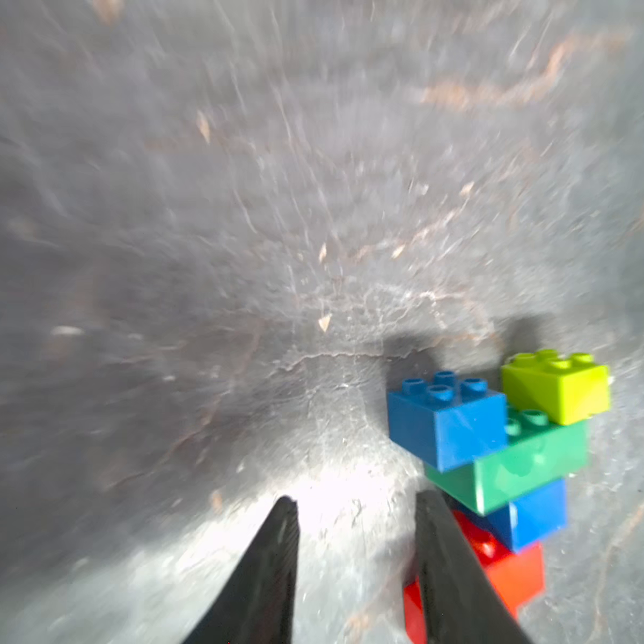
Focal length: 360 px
Along the approach axis only, how far from the fingertips to the blue brick at pixel (531, 517)? Round it. Use a full sentence.
Along the tool axis, the blue brick at pixel (531, 517) sits beyond the tool tip by 3cm.
How should the jaws travel relative to themselves to get to the lego at pixel (448, 417)? Round it. Use a full sentence.
The arm brings its fingertips to the lego at pixel (448, 417) by translating the gripper 3cm right, 0cm up and 3cm forward.
In the image from the wrist camera, what shift lines the gripper up on the blue brick at pixel (531, 517)? Round it. Use a full sentence.
Before approaching the blue brick at pixel (531, 517), the arm must first move 7cm right and 4cm down.
